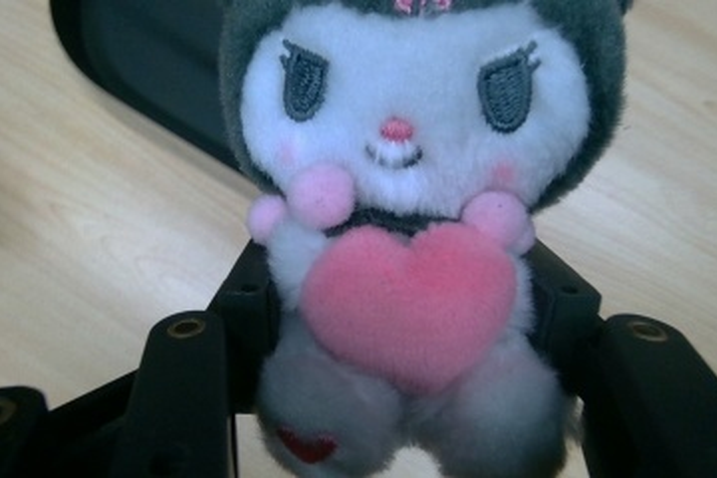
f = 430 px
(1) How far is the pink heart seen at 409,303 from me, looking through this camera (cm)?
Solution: 7.0 centimetres or so.
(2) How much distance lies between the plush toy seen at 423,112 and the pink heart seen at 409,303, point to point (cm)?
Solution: Somewhere around 3.2 centimetres.
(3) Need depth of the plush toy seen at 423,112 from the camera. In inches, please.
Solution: Looks like 2.8 inches.
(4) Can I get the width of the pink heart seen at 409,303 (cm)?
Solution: I'd say 3.3 centimetres.
